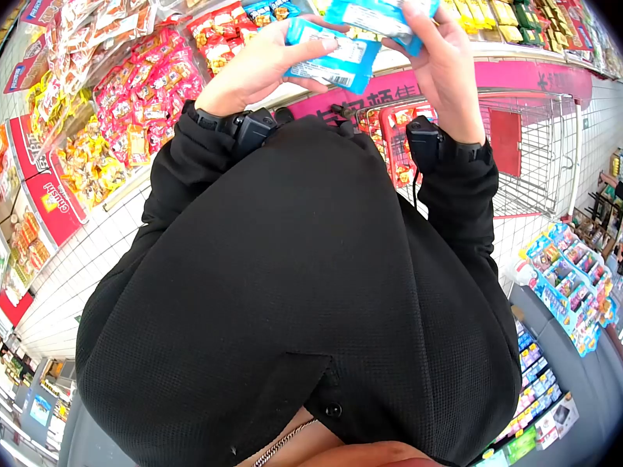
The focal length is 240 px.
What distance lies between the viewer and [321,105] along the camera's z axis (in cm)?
120.3

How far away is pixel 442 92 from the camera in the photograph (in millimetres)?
170

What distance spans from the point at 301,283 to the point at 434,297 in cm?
10.9

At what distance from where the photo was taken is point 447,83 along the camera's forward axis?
0.157m

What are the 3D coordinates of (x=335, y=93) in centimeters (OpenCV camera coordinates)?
(14.3, -78.3, 117.6)

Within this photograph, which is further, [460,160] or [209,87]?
[460,160]

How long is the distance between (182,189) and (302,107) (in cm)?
114.9

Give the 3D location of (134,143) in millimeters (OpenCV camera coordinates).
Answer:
(-434, -226, 440)

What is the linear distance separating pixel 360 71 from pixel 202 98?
0.170 m

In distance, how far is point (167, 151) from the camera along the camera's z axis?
235 millimetres

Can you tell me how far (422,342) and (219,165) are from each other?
0.855ft

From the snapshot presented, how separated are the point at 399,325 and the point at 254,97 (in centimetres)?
24.6

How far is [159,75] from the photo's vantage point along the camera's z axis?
37.0 cm

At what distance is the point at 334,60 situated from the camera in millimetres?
194

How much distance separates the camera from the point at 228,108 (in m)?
0.212

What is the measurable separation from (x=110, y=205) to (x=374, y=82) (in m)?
1.464

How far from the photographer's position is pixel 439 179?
0.254 m

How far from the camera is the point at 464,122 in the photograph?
18.1 cm

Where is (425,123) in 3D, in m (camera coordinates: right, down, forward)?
(0.124, -0.118, 0.217)
